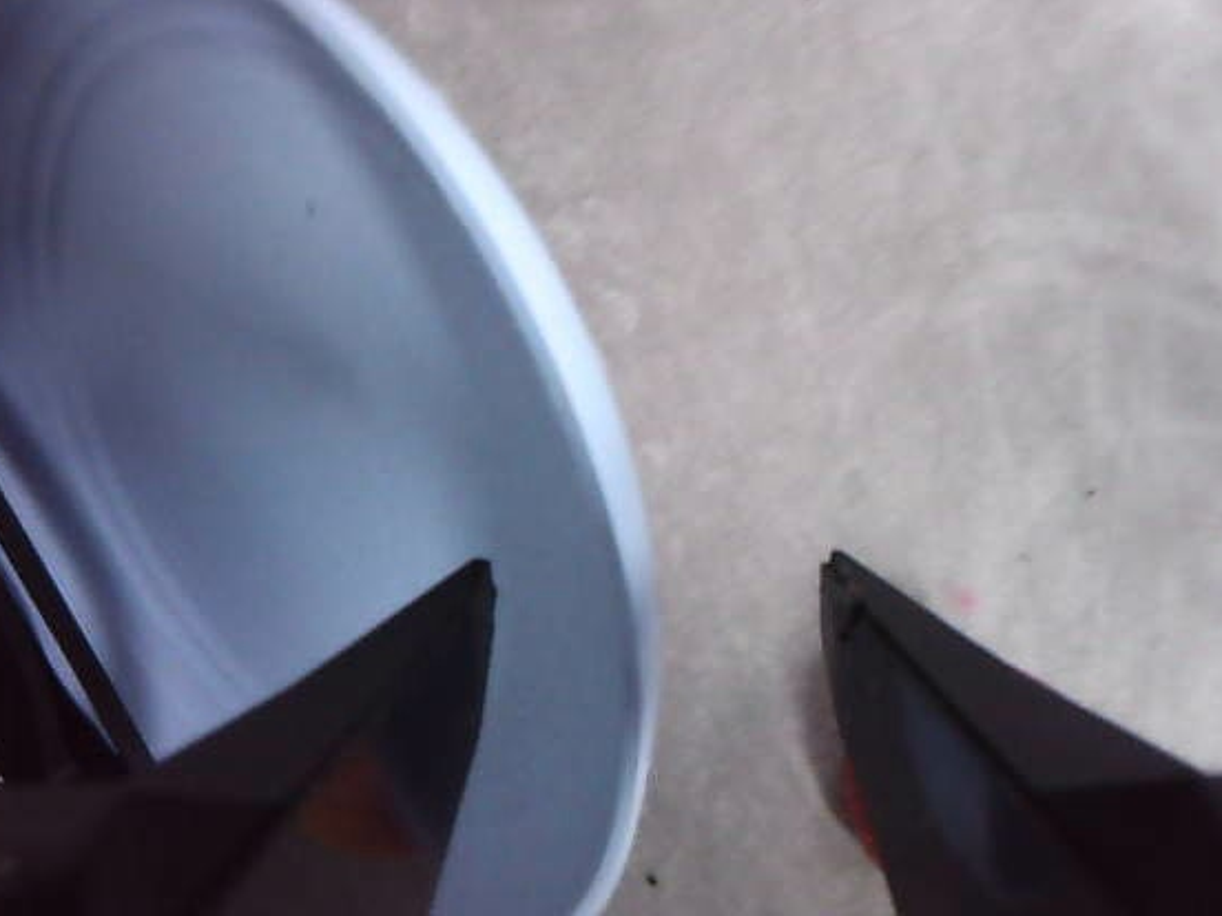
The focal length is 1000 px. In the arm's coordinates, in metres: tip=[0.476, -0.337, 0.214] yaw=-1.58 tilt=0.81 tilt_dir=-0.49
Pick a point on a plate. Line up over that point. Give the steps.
Plate: at (222, 388)
Going straight down, the gripper lands at: (525, 660)
Gap right in the image ≈ -0.051 m
Gap up in the image ≈ 0.054 m
Image right, in the arm's axes = (cos(yaw), sin(yaw)) = (cos(-1.58), sin(-1.58)) = (-0.009, -1.000)
Image up, in the arm's axes = (-sin(yaw), cos(yaw)) = (1.000, -0.009)
Move = gap right × image right + gap up × image up = -0.051 × (-0.009, -1.000) + 0.054 × (1.000, -0.009) = (0.054, 0.051) m
Goal = tip + move = (0.476, -0.337) + (0.054, 0.051) = (0.530, -0.286) m
Length of the move = √(0.054² + 0.051²) = 0.074 m
Lined up before the move (within 0.02 m)? 0.074 ≥ 0.02, so no
